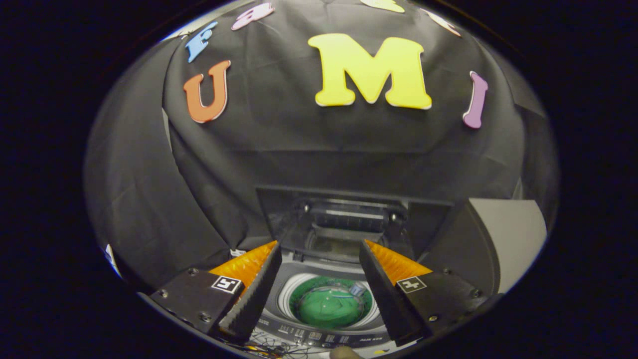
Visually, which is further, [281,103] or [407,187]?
[407,187]

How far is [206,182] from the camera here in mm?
682

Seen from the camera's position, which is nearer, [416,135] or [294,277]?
[294,277]

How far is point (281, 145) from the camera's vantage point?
530 mm

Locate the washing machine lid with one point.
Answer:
[349,219]

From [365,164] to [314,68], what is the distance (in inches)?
15.82

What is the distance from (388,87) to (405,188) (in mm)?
427

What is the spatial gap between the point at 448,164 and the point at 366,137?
361 millimetres

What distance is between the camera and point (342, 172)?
564 millimetres

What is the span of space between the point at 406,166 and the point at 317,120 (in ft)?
1.168

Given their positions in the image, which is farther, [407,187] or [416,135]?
[407,187]

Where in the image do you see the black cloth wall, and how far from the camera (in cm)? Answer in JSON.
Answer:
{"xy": [278, 149], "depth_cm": 54.3}

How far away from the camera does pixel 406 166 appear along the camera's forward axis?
51.4 cm

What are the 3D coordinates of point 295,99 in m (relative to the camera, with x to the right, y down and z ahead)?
(-0.087, -0.286, 0.428)

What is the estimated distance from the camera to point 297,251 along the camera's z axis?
341 millimetres

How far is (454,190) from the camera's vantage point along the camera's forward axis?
53.9 cm

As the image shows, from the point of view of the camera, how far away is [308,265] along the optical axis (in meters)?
0.334

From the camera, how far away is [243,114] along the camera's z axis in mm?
470

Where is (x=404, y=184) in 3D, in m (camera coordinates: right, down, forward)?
(0.313, 0.016, 0.563)
